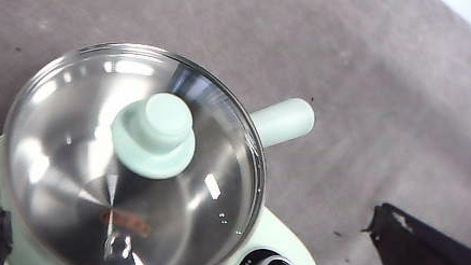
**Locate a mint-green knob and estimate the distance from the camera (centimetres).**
(154, 135), 25.7 cm

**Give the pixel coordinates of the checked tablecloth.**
Not visible.

